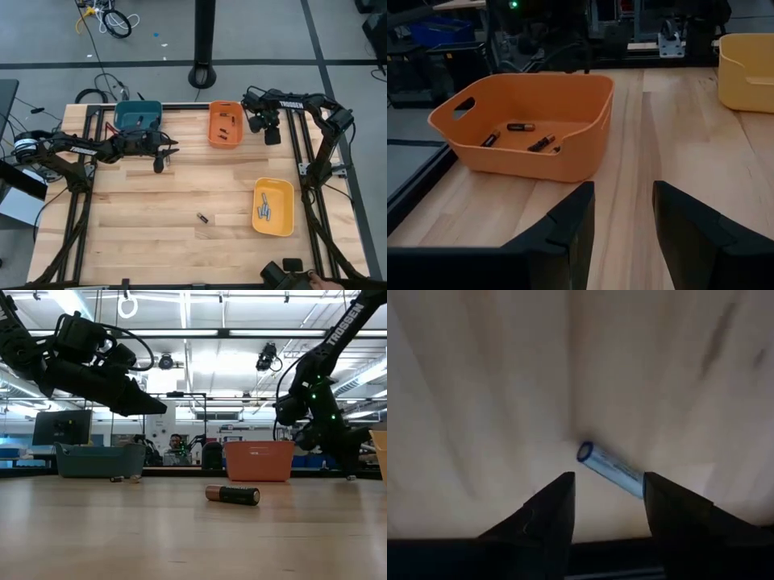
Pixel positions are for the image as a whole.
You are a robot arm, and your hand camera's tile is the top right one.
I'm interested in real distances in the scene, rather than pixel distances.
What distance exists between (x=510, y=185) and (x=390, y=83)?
285.4 centimetres

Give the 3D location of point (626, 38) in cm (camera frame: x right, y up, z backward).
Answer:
(7.6, 17.4, -42.1)

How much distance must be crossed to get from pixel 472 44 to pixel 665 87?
2.169 meters

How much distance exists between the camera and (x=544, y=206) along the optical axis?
28.0 cm

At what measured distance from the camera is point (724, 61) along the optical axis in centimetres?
35.2

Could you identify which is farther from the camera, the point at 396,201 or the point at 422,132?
the point at 422,132

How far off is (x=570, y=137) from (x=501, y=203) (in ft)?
0.370

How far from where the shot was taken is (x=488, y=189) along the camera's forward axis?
31.4 cm

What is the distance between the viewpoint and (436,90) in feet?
8.197

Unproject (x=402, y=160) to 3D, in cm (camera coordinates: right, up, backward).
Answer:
(-124.0, -11.1, -189.6)

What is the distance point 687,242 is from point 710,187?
22.8 centimetres

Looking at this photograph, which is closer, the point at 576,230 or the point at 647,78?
the point at 576,230

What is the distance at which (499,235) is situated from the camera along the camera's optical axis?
0.847 ft

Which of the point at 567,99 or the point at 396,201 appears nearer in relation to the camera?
the point at 396,201

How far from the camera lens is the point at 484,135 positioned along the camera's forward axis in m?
0.390

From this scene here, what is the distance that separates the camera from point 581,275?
75mm

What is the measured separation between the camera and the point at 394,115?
251.8 centimetres
